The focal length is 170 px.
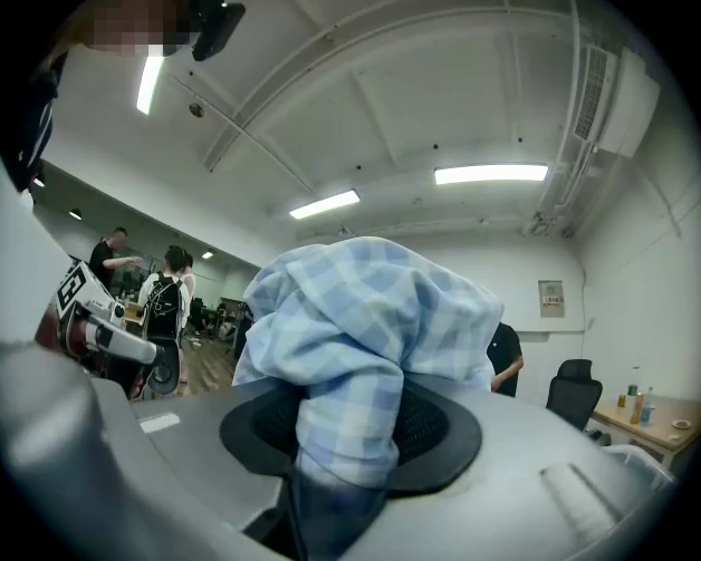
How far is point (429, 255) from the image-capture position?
9.208ft

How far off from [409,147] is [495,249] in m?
2.034

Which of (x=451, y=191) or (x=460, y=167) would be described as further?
(x=451, y=191)

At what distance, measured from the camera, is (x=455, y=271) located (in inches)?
98.04

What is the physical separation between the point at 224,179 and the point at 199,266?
14.171ft

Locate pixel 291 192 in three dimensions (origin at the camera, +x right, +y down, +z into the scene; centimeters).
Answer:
(-110.5, -168.0, 290.5)

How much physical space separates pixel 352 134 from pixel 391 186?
866 millimetres

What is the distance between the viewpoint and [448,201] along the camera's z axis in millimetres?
2332

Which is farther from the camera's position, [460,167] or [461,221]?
[461,221]

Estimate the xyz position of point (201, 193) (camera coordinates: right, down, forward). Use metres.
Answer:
(-2.627, -1.566, 2.211)

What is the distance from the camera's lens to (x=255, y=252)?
3234mm

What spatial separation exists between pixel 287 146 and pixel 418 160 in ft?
6.016

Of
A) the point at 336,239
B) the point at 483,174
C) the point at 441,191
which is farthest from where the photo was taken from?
the point at 336,239

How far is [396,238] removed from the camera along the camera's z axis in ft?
10.607

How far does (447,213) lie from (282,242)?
136.31 inches

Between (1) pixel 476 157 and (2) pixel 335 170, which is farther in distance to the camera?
(2) pixel 335 170

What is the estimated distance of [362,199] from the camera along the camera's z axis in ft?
8.834

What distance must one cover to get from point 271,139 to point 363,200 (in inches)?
67.01

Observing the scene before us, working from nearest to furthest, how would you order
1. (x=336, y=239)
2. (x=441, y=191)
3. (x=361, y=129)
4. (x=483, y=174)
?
(x=483, y=174) < (x=361, y=129) < (x=441, y=191) < (x=336, y=239)

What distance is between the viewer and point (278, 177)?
256.9cm

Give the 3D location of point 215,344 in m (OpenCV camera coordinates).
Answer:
(-3.796, 1.775, 3.816)

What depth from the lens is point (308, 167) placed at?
2.348 metres

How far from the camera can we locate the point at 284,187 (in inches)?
110.39
